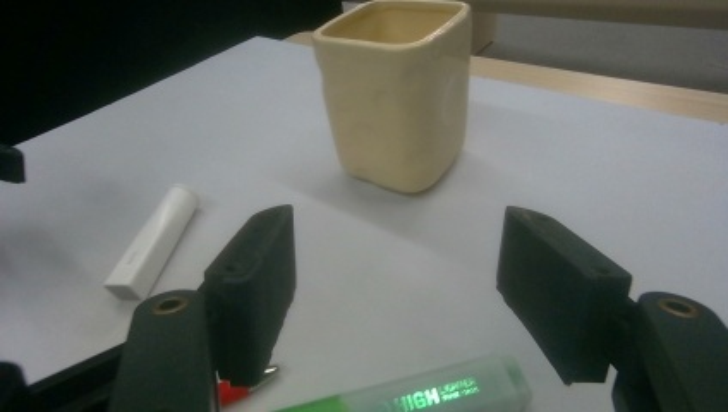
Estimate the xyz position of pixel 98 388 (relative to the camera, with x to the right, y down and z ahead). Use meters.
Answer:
(-0.044, 0.030, 0.061)

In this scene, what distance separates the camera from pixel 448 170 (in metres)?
0.29

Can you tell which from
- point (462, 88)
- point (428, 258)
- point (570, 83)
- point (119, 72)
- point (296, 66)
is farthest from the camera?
point (119, 72)

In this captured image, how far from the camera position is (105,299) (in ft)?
0.80

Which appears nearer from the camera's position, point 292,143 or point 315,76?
point 292,143

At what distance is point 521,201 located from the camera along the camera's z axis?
260mm

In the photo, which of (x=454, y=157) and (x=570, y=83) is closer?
(x=454, y=157)

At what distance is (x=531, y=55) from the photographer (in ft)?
6.46

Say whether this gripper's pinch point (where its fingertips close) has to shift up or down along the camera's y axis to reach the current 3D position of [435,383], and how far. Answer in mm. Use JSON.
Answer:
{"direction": "down", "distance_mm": 71}

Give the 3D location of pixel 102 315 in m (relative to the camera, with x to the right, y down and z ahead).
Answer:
(-0.165, 0.069, 0.233)

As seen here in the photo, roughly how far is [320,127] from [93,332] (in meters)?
0.24

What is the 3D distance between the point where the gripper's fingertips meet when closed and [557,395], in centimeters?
12.4

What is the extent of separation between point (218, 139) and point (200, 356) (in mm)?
357

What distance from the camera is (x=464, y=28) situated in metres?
0.23

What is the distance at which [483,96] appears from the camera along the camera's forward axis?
374 millimetres

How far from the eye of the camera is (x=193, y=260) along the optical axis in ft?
0.85

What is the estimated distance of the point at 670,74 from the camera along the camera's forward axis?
1670 millimetres

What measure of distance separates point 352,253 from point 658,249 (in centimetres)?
18.2

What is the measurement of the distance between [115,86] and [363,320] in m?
1.18

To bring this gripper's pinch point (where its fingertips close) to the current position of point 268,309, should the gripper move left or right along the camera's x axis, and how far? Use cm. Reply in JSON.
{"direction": "left", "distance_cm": 2.9}

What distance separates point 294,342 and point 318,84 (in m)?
0.33

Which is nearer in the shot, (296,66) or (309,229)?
(309,229)

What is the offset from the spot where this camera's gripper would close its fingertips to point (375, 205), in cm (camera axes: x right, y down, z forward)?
(0.0, -0.7, 16.4)

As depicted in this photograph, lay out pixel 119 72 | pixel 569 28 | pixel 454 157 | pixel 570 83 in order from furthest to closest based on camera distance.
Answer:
pixel 569 28 → pixel 119 72 → pixel 570 83 → pixel 454 157

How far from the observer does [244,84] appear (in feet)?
1.54

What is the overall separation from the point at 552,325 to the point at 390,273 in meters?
0.15

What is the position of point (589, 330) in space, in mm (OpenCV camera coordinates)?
(43, 23, 70)
